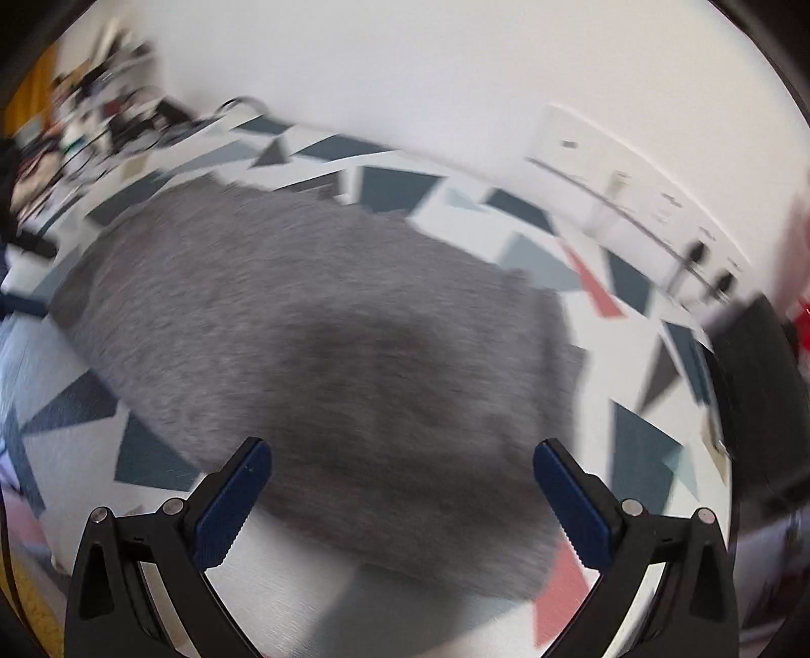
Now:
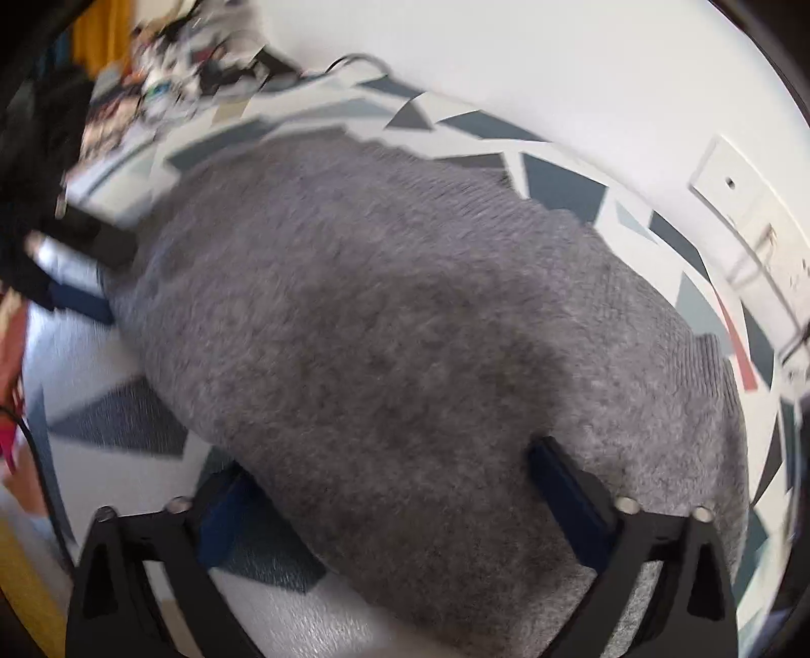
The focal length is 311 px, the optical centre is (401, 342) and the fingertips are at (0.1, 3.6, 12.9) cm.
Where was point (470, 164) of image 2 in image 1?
[308, 186]
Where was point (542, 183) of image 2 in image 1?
[373, 188]
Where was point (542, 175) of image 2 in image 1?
[379, 182]
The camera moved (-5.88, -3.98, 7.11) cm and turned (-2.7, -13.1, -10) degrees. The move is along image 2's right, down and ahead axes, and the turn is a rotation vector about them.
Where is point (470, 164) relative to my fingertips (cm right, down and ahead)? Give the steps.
Same point in image 1: (308, 186)
Lens distortion: too large to triangulate
Depth ≈ 24.1 cm
Right of the camera ≈ 6.2 cm
Down from the camera ≈ -16.0 cm
Offset = (right, down, depth) − fingertips = (6.2, -16.0, 24.1) − (0.1, 3.6, 12.9) = (6.1, -19.6, 11.2) cm
If I closed now, would that point be between the fingertips? no
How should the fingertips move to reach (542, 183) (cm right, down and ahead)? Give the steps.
Same point in image 1: (373, 188)
Lens distortion: too large to triangulate
Depth ≈ 24.1 cm
Right of the camera ≈ 13.2 cm
Down from the camera ≈ -14.8 cm
Offset = (right, down, depth) − fingertips = (13.2, -14.8, 24.1) − (0.1, 3.6, 12.9) = (13.1, -18.4, 11.2) cm
If I closed now, would that point be between the fingertips? no
